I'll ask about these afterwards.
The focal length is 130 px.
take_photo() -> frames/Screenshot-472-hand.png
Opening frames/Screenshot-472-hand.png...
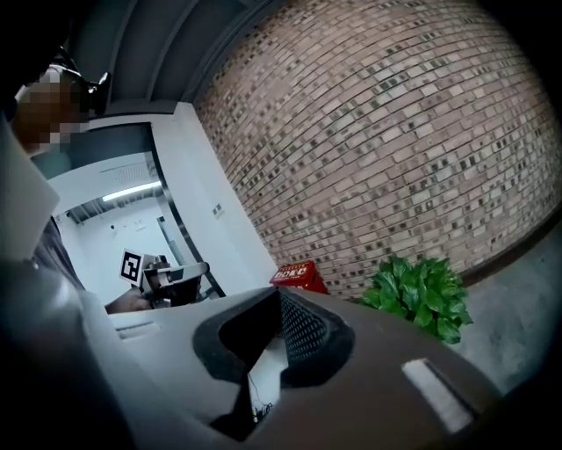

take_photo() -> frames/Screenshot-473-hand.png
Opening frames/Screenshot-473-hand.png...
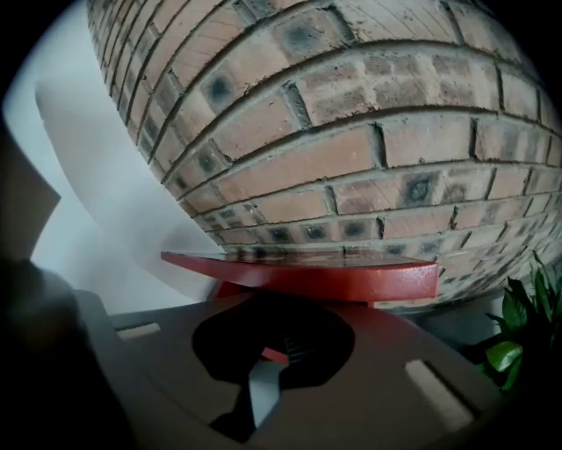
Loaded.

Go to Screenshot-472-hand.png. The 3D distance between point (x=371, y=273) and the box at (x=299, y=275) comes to 0.518 m.
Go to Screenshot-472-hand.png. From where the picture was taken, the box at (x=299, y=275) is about 0.920 m away.
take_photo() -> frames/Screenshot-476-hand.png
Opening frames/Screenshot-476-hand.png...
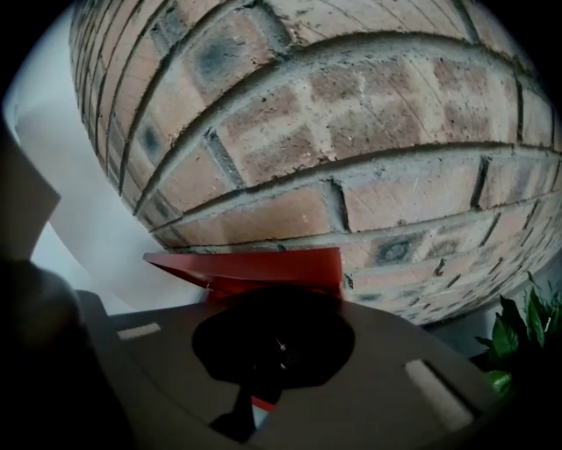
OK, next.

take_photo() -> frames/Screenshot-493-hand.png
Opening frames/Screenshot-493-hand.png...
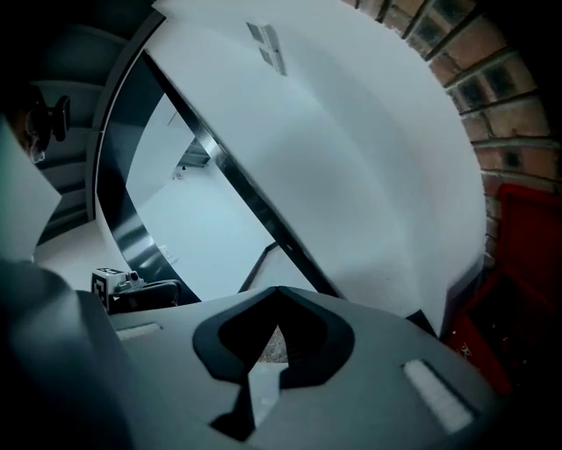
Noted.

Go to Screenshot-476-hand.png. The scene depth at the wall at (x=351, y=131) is 0.056 m.
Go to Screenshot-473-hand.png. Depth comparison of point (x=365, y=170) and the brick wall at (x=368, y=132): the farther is point (x=365, y=170).
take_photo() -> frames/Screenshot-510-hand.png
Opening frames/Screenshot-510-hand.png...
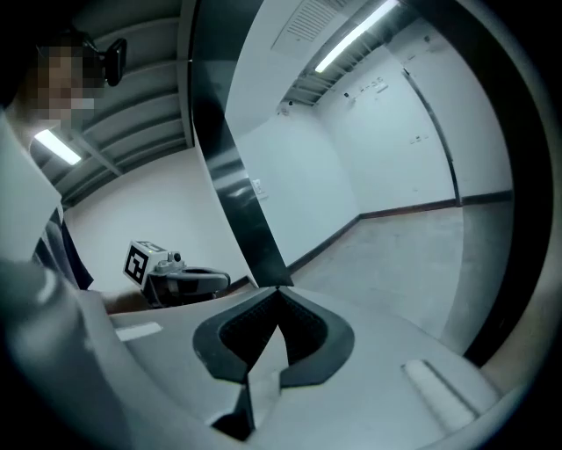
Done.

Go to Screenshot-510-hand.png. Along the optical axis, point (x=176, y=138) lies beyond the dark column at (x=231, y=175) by 0.247 m.
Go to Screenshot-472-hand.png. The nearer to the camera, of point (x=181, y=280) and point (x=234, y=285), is point (x=181, y=280).
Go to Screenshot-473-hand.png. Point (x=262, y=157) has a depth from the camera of 0.156 m.
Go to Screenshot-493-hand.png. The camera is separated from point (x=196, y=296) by 1.352 m.
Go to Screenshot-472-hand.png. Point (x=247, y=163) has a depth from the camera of 1.027 m.
